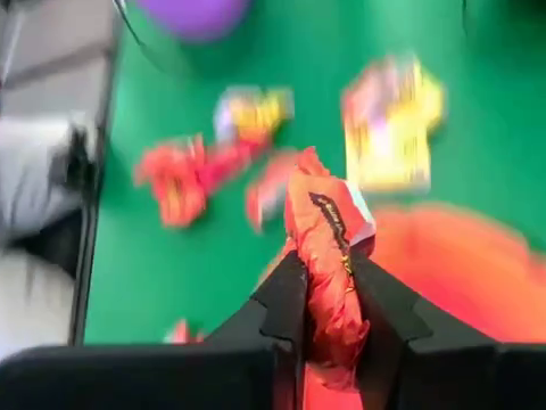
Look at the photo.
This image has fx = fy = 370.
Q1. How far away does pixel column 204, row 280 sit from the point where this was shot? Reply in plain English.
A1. The estimated depth of pixel column 204, row 280 from the camera is 14.8 inches.

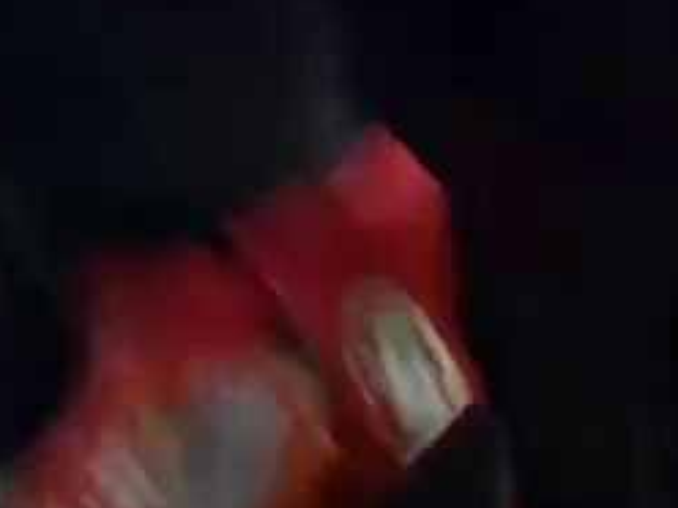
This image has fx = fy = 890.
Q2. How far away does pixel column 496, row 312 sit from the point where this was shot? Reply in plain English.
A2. The estimated depth of pixel column 496, row 312 from the camera is 4.0 inches.

